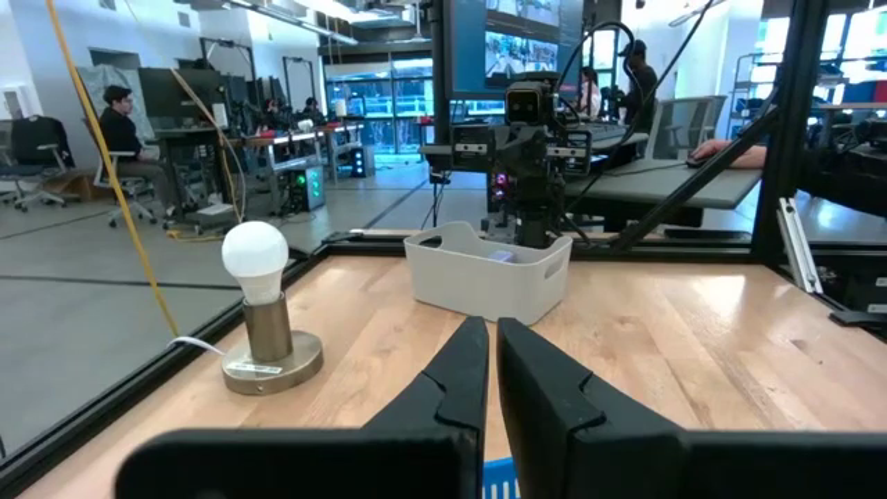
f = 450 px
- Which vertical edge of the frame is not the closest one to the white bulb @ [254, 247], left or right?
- Right
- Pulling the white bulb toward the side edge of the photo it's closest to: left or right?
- Left
